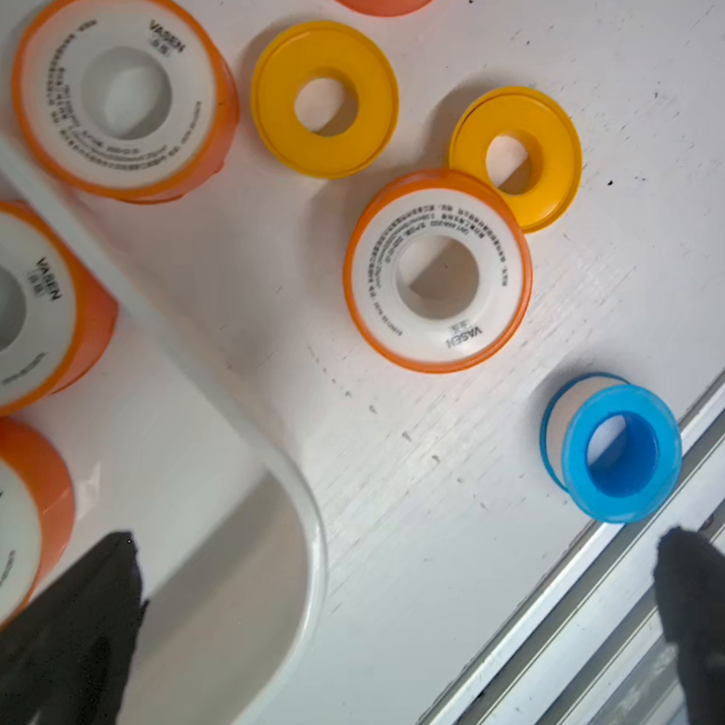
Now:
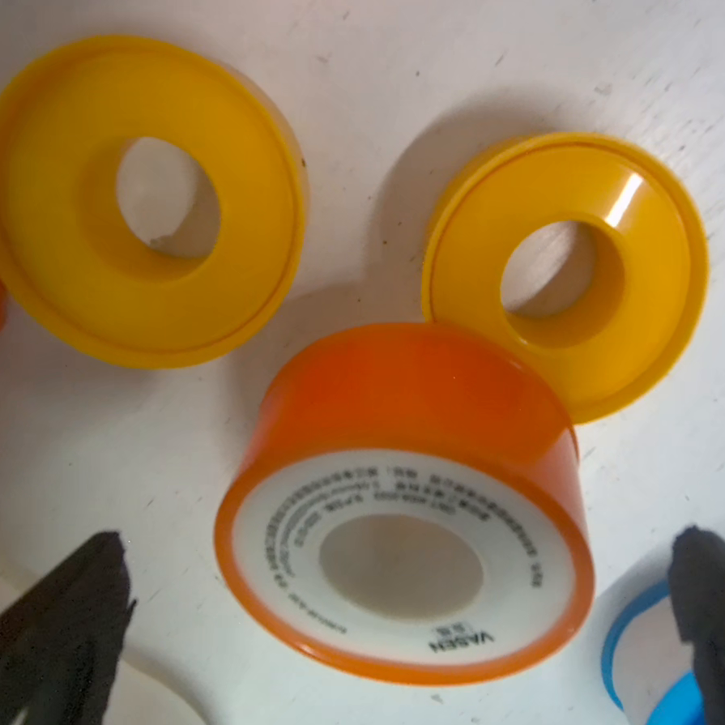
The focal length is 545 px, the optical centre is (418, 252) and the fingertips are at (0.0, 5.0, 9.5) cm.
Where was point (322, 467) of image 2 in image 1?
[409, 204]
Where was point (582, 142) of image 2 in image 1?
[522, 94]
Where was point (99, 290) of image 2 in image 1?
[293, 138]
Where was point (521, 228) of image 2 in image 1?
[494, 132]
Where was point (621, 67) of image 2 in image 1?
[539, 76]
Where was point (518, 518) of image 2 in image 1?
[497, 236]
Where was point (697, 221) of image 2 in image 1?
[575, 135]
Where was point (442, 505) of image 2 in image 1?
[462, 228]
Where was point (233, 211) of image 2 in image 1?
[364, 107]
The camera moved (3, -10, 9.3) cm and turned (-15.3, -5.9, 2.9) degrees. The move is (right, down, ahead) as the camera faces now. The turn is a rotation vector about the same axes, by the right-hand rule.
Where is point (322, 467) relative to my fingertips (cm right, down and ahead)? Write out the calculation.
In image 1: (409, 204)
Lens distortion: small
With the camera's turn undone = (409, 204) rotated by (15.3, 5.9, -2.9) degrees = (460, 49)
Parallax in y = 49 − 467 = -418 px
Pixels from centre = 49 − 252 = -203 px
Depth = (focal length × move down − pixels from centre × move ahead) / parallax = (545 × (-10) − (-203) × 9.3) / (-418) = (-5450 − (-1887.9)) / (-418) = -3562.1 / (-418) = 8.5 cm
Right of the camera ≈ -1.5 cm
Down from the camera ≈ 3.2 cm
From the fingertips = (right, down, depth) − fingertips = (-1.5, 3.2, 8.5) − (0.0, 5.0, 9.5) = (-1.5, -1.8, -1.0) cm
Would closing now pinch that exact spot? no
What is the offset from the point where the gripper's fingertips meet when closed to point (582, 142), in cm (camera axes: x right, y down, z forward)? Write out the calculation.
In image 1: (522, 94)
Lens distortion: small, but non-square pixels can throw off triangulation
Estimated depth ≈ 9.9 cm
Right of the camera = (x − centre x) × depth / focal length = (582 − 418) × 9.9 / 545 = 3.0 cm
Down from the camera = (y − centre y) × depth / focal length = (142 − 252) × 9.9 / 545 = -2.0 cm
From the fingertips = (right, down, depth) − fingertips = (3.0, -2.0, 9.9) − (0.0, 5.0, 9.5) = (3.0, -7.0, 0.4) cm
Would closing now pinch that exact spot? no
